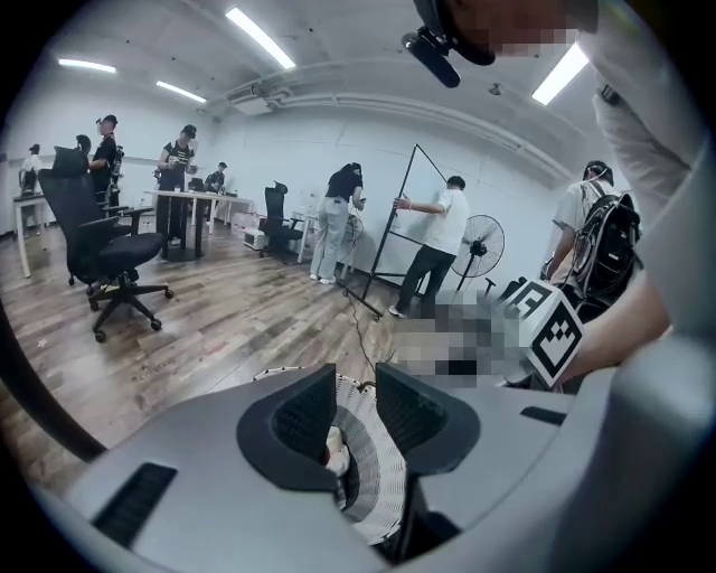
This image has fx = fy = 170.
Quick one: how much further out is point (265,253) than the wood floor near (223,326)? Reply in plain English.
1.55 m, approximately.

Which is farther out, point (423,132) or the standing fan near (478,246)? Reply in plain English.
I'd go with point (423,132).

How far are point (497,214) and the wood floor near (223,326) from each other? Reply in plain English.
~3.61 m

How far do you reckon the standing fan near (478,246) is from point (265,253)? Reply in plain English.
Around 3.01 m, point to point.

